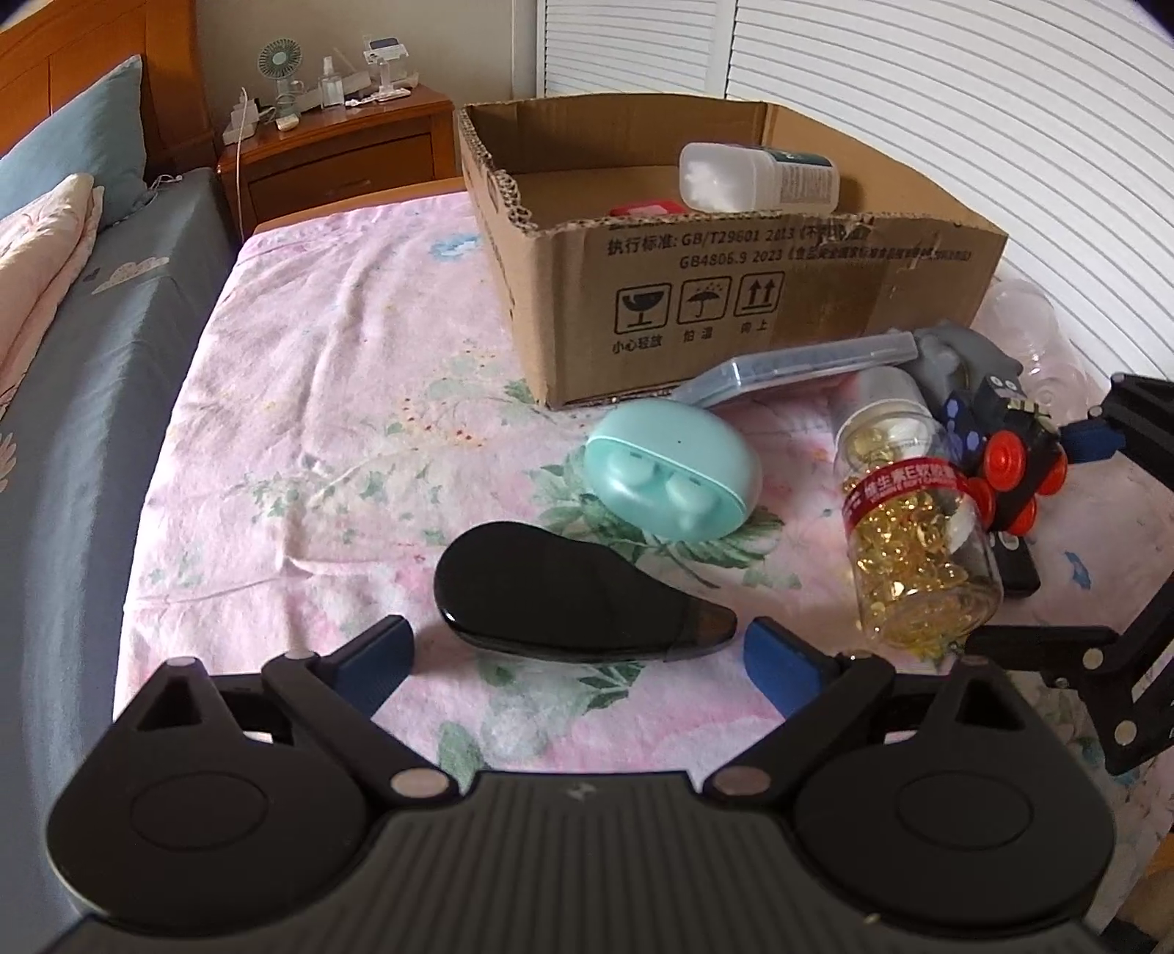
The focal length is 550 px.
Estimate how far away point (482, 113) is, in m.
0.30
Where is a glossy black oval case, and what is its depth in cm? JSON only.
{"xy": [580, 595], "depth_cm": 15.1}
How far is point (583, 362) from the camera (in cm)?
19.3
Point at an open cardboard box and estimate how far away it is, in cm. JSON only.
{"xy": [734, 294], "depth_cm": 18.6}
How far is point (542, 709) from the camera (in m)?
0.14
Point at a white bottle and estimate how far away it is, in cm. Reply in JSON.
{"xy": [756, 177], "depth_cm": 25.3}
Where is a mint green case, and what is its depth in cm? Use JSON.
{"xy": [672, 470], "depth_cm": 16.8}
